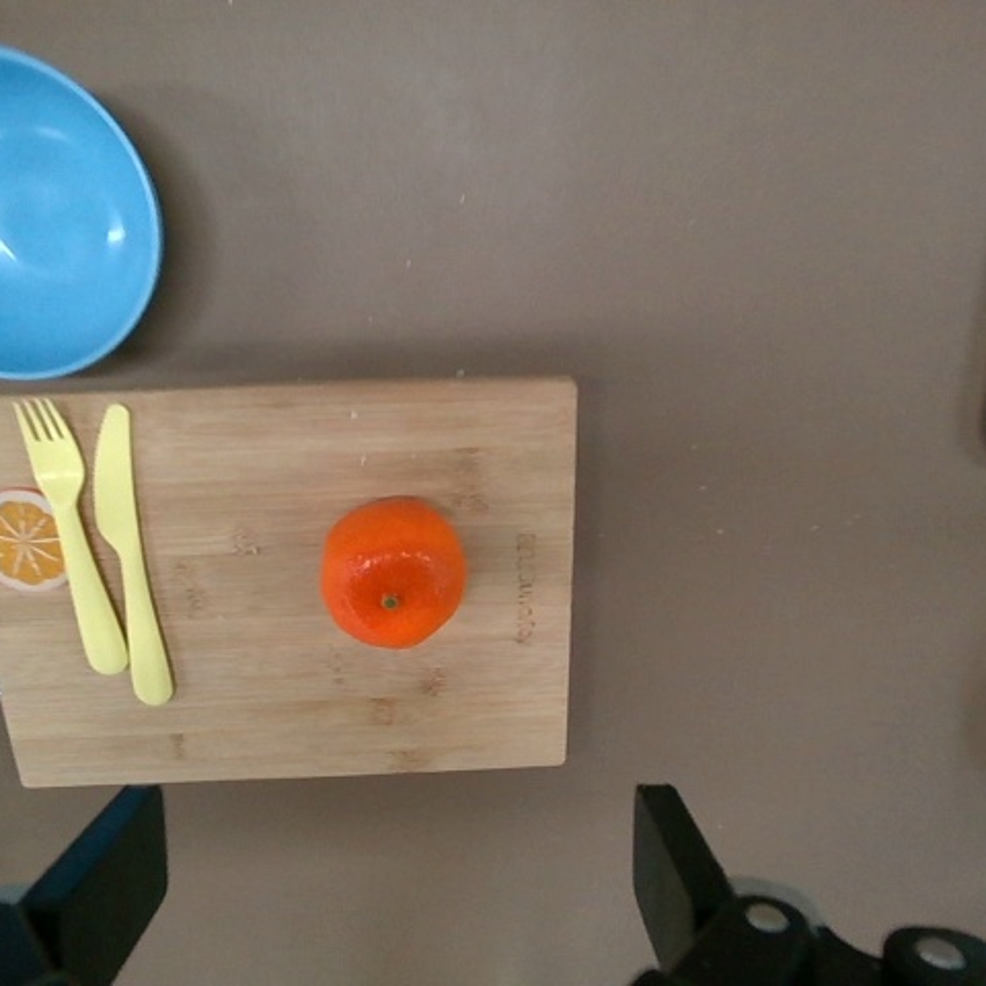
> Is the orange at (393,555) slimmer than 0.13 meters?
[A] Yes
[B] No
A
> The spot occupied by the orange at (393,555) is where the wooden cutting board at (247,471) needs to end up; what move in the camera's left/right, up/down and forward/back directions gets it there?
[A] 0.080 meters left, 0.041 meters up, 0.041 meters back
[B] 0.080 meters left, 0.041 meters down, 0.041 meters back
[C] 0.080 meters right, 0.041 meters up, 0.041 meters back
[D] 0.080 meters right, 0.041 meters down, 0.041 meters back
D
